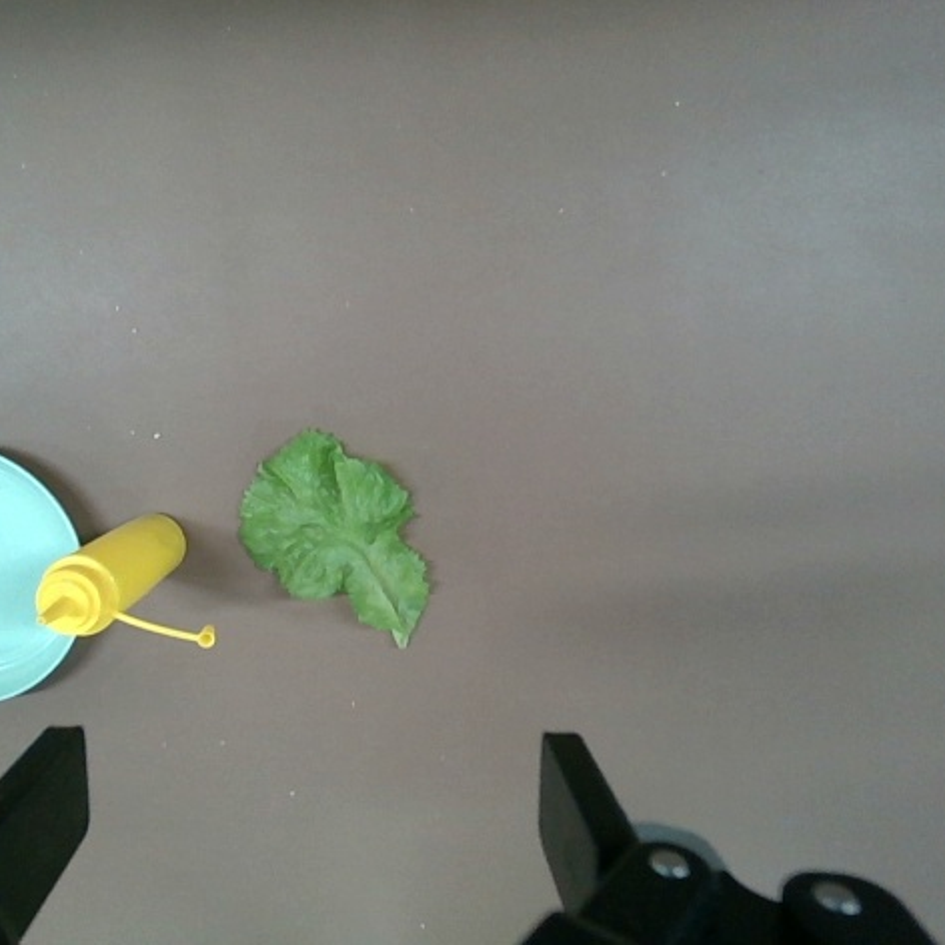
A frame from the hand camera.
Question: Looking down the gripper's axis, how far ahead of the tips is the leaf at (x=323, y=513) in m?
Answer: 0.393

Question: How far is the yellow squeeze bottle at (x=89, y=589) from the end of the gripper fingers in m?
Answer: 0.303

